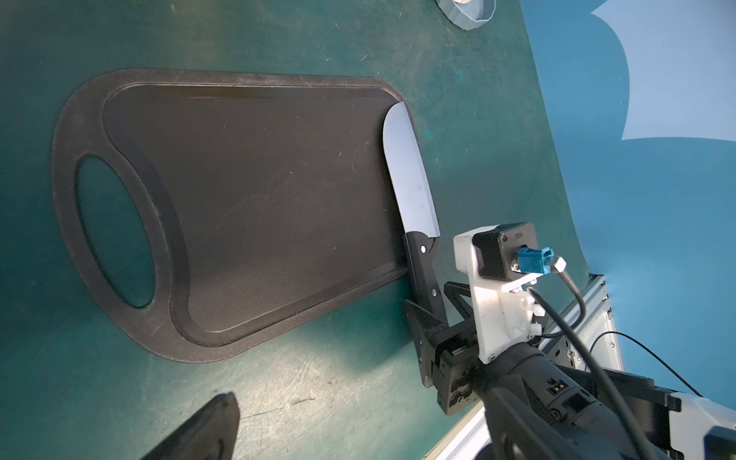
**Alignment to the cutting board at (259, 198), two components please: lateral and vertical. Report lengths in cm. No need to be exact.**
left by 9, then up by 2

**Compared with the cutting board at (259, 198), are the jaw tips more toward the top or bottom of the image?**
bottom

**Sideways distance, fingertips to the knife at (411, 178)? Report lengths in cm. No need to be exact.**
right by 5

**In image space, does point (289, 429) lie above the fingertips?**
no

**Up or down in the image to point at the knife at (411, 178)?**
up

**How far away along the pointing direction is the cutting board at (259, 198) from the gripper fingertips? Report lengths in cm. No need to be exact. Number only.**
15

